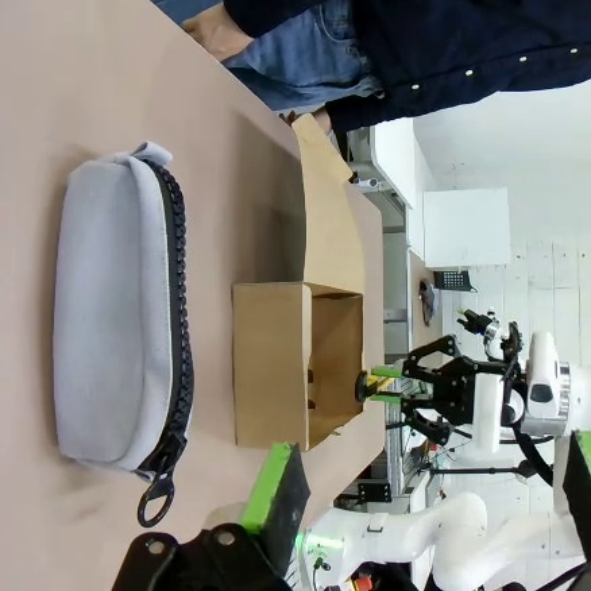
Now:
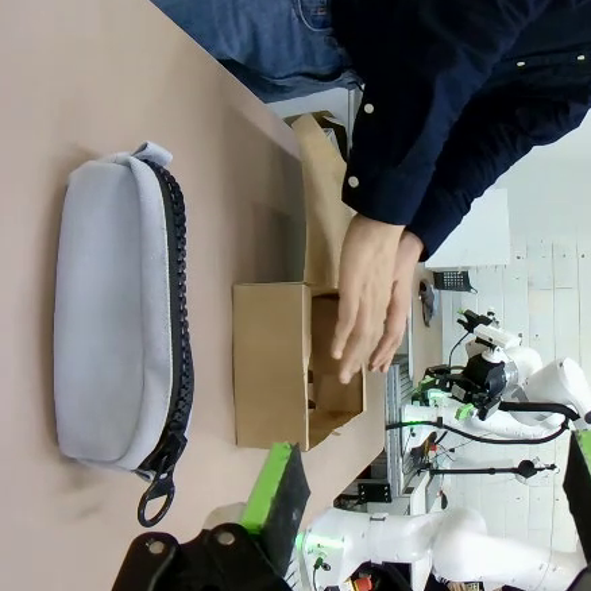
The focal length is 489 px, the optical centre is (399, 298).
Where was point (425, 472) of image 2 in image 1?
[425, 472]
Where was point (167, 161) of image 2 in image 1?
[167, 160]
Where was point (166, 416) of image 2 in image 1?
[166, 416]
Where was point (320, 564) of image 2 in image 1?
[320, 564]
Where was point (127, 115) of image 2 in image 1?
[127, 115]
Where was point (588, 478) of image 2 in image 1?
on the gripper
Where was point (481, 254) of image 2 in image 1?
[481, 253]
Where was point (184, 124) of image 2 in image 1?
[184, 124]
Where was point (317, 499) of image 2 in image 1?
[317, 499]
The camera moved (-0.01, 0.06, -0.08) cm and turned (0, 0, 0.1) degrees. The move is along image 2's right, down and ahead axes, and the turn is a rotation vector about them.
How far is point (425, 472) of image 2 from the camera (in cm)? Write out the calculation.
Match in image 1: (425, 472)
Lens distortion: too large to triangulate
Depth ≈ 229.5 cm
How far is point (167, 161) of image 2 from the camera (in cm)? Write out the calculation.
Match in image 1: (167, 160)
Lens distortion: too large to triangulate
Depth ≈ 31.0 cm
